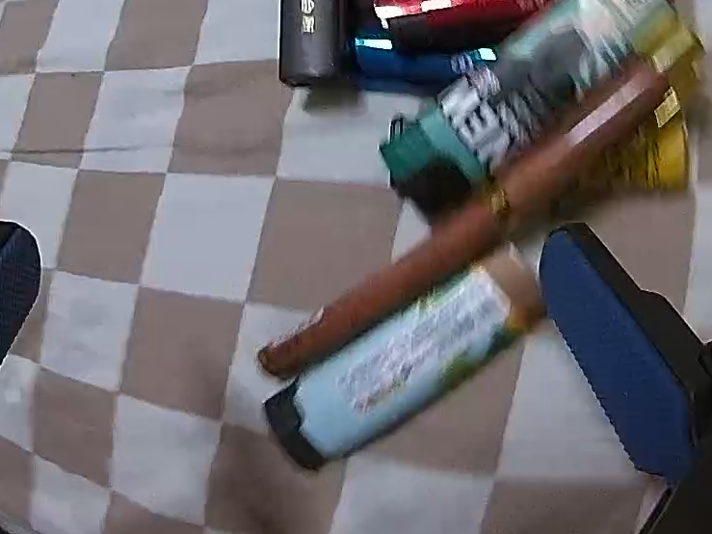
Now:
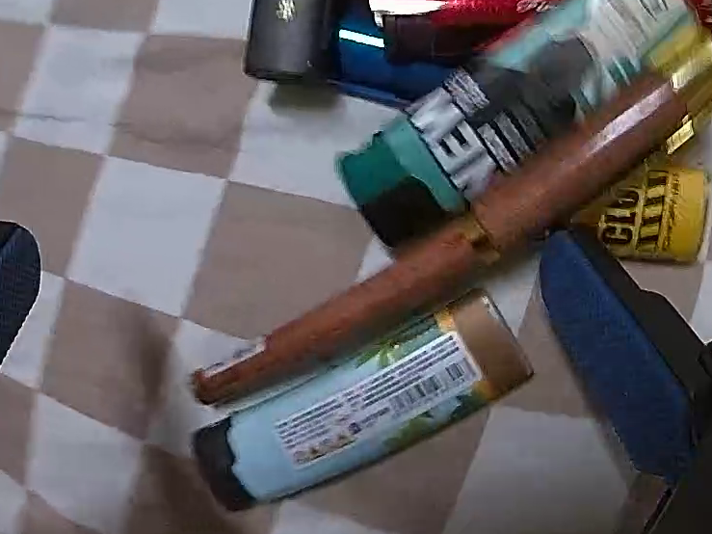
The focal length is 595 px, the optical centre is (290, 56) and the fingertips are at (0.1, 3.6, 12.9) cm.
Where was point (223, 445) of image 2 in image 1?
[290, 408]
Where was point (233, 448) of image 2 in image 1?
[300, 409]
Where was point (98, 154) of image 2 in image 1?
[160, 173]
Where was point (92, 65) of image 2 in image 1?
[146, 99]
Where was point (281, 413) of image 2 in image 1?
[340, 369]
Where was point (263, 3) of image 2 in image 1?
[289, 23]
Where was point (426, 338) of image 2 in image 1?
[459, 285]
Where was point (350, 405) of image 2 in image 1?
[399, 352]
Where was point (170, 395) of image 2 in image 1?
[240, 374]
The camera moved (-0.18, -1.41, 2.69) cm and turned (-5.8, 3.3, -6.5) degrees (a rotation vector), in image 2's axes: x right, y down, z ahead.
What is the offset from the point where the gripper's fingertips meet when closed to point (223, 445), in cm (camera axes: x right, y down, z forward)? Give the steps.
Same point in image 1: (290, 408)
Lens distortion: too large to triangulate
Estimated depth: about 11.5 cm
Right of the camera: about -1.6 cm
Down from the camera: about 9.0 cm
From the fingertips = (right, down, depth) - fingertips = (-1.6, 9.0, 11.5) - (0.1, 3.6, 12.9) = (-1.7, 5.4, -1.4) cm
If I closed now, would that point be between the fingertips? no
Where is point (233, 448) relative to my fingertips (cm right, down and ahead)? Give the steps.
Same point in image 1: (300, 409)
Lens distortion: too large to triangulate
Estimated depth: about 11.4 cm
Right of the camera: about -1.3 cm
Down from the camera: about 9.0 cm
From the fingertips = (right, down, depth) - fingertips = (-1.3, 9.0, 11.4) - (0.1, 3.6, 12.9) = (-1.4, 5.4, -1.5) cm
If I closed now, would that point be between the fingertips? no
